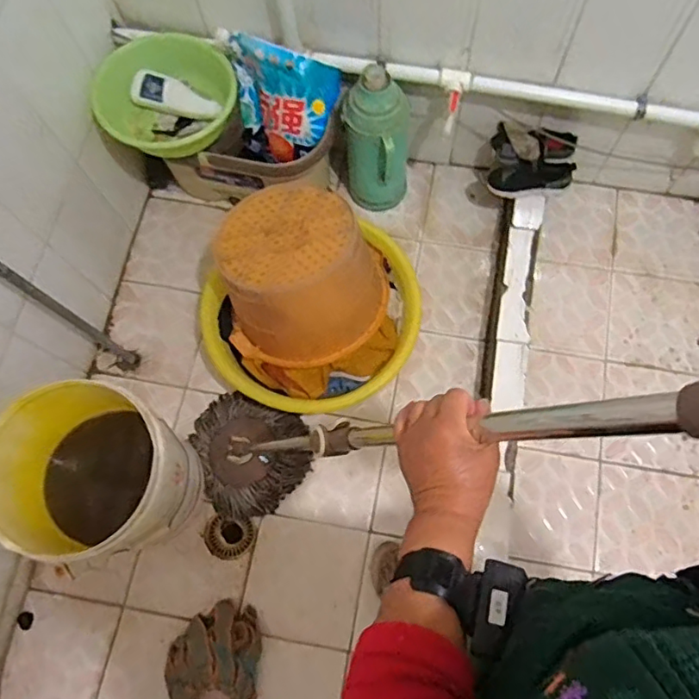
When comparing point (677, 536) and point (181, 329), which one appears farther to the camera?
point (181, 329)

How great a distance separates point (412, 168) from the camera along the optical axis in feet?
4.932

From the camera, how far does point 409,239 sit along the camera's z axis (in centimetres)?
145.6

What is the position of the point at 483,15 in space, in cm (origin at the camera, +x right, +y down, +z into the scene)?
(26.3, -65.0, 111.7)

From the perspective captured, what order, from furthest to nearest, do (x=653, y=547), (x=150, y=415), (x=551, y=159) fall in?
(x=551, y=159) > (x=653, y=547) > (x=150, y=415)

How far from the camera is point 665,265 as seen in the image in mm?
1384

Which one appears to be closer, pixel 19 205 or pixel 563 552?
pixel 19 205

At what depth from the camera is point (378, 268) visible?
4.059 ft

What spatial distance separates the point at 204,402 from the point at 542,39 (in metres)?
1.069

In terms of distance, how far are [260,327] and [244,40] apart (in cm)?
58.1

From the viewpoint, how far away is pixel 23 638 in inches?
46.39

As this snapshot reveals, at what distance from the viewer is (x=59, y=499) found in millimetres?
1344

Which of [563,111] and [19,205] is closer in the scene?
[19,205]

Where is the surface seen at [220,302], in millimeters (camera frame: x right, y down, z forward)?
(-289, -102, 1283)

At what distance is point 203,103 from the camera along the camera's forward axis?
123.7 cm

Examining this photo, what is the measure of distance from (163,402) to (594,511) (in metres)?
1.022

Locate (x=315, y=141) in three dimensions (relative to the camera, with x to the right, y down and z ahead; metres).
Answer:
(-0.072, -0.446, 1.238)

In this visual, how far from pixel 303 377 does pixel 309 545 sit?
1.225 ft

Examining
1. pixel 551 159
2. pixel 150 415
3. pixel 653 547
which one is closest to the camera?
pixel 150 415

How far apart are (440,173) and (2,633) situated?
1465mm

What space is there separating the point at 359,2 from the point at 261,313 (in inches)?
25.59

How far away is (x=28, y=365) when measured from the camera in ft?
3.797

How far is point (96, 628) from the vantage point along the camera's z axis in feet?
3.902
